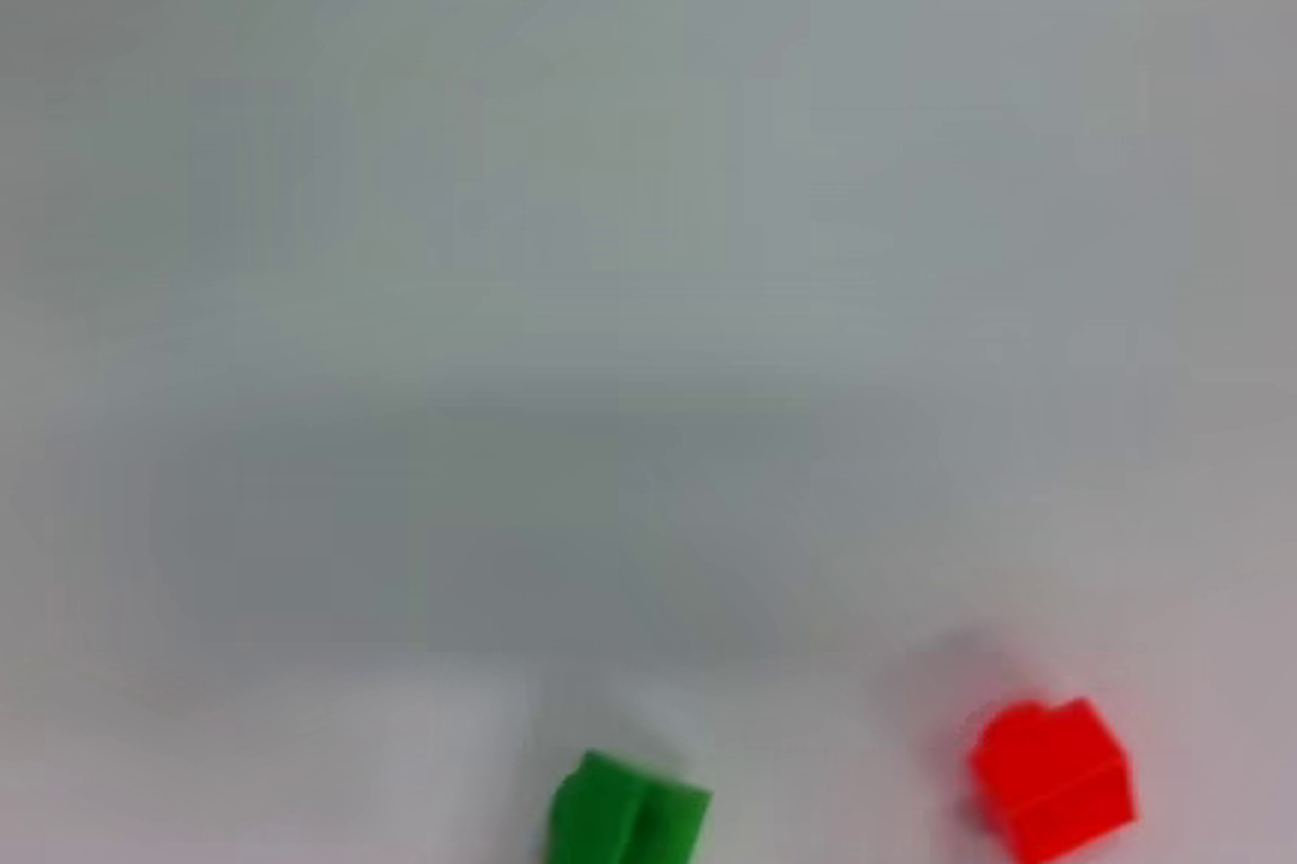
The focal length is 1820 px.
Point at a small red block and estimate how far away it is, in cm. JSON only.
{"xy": [1053, 781], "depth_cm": 21.1}
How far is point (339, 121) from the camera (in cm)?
24.8
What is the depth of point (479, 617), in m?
0.234
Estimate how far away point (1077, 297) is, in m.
0.234
